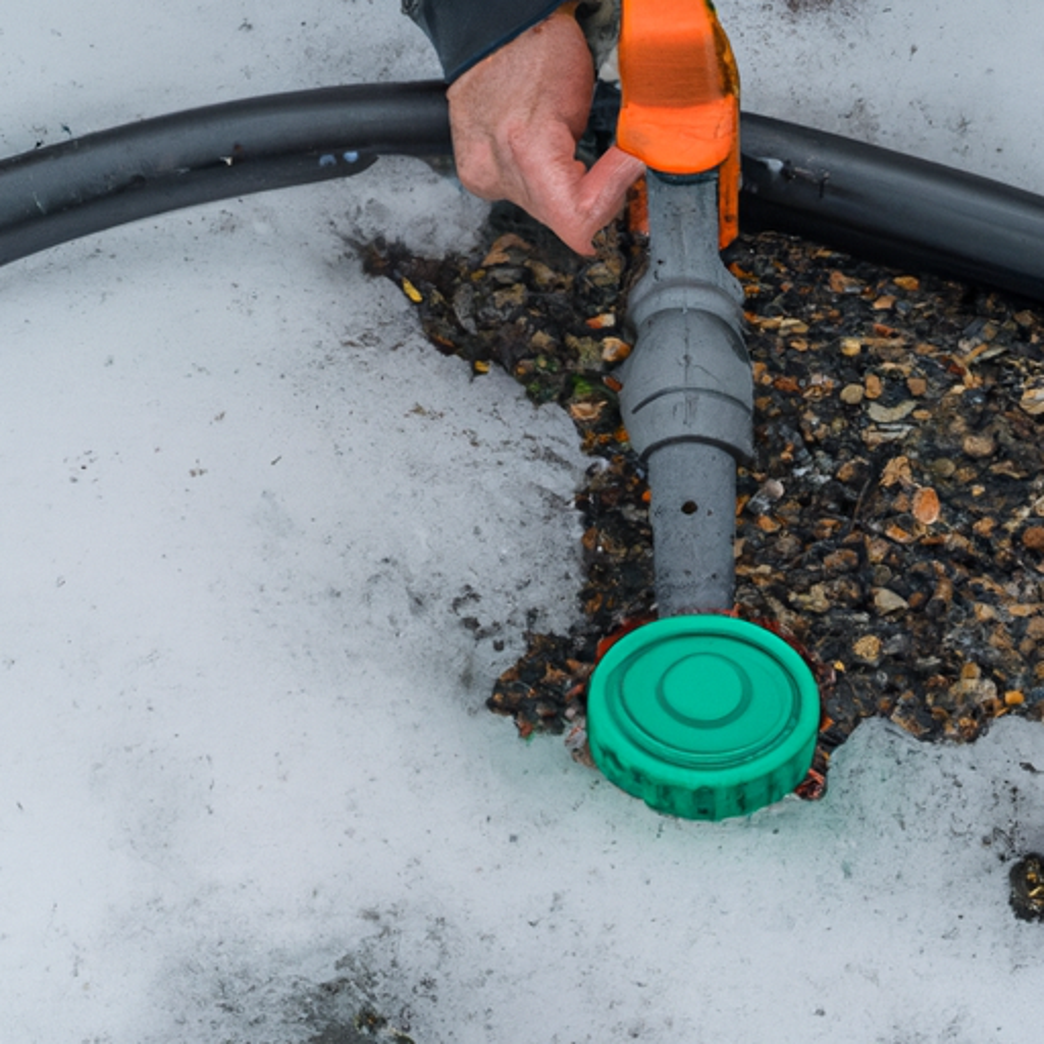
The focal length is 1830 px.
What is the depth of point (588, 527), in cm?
106.2
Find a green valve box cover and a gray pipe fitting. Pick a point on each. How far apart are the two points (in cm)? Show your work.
Green valve box cover: pixel (704, 716), depth ~ 90.3 cm
Gray pipe fitting: pixel (690, 398), depth ~ 97.6 cm
Offset across the image ~ 16.2 cm
Depth offset = 97.6 - 90.3 = 7.3 cm
Distance = sqrt(offset across the image**2 + depth offset**2) = sqrt(16.2**2 + 7.3**2) = 17.8 cm
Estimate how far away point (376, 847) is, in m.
0.979
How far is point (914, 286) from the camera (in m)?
1.139
